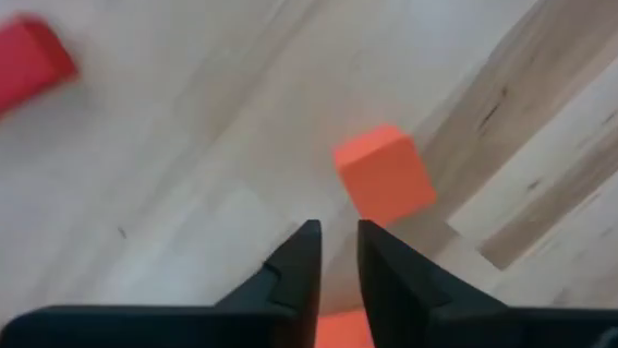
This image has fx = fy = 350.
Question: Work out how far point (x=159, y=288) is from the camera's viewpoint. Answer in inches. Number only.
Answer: 7.1

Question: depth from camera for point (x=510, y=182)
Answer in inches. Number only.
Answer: 6.6

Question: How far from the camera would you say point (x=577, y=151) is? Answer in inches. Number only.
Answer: 6.4

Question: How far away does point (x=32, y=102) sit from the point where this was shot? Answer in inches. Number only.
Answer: 5.9

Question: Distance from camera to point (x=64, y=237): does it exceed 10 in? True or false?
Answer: false

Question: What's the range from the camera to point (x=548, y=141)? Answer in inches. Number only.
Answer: 6.4

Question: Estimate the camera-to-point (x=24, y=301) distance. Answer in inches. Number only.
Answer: 7.1

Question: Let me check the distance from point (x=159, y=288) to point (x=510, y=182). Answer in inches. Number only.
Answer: 7.2

